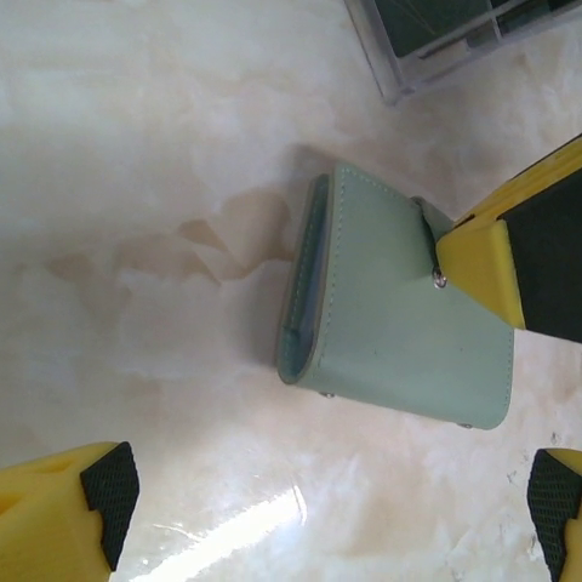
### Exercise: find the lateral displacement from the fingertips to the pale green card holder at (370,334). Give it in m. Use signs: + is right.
0.012

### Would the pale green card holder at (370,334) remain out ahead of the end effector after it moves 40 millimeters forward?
yes

